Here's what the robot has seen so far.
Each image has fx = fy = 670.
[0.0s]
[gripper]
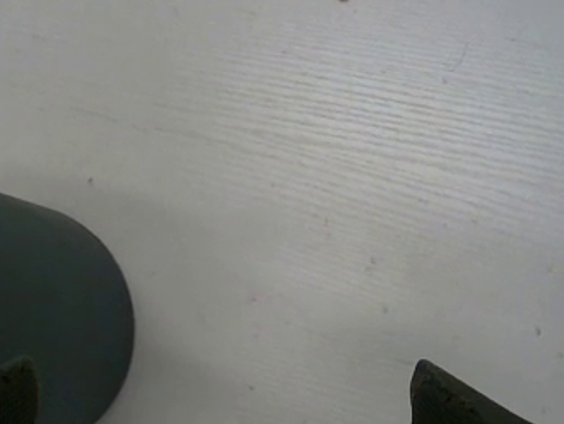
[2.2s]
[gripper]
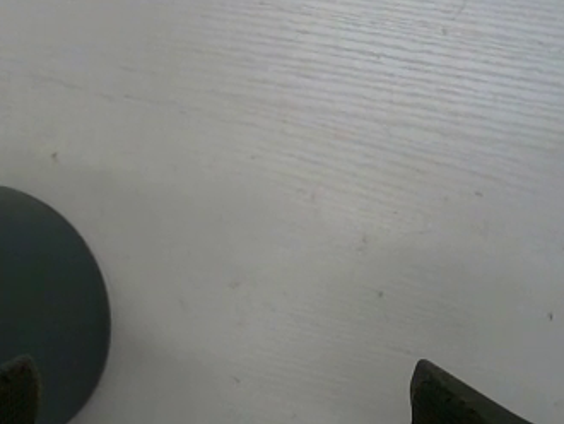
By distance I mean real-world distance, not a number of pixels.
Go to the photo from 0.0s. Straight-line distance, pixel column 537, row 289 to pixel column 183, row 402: 8 inches.
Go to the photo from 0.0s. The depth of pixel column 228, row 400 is 15 inches.
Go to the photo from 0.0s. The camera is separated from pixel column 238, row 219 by 16 inches.
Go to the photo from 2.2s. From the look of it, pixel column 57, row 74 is 15 inches from the camera.
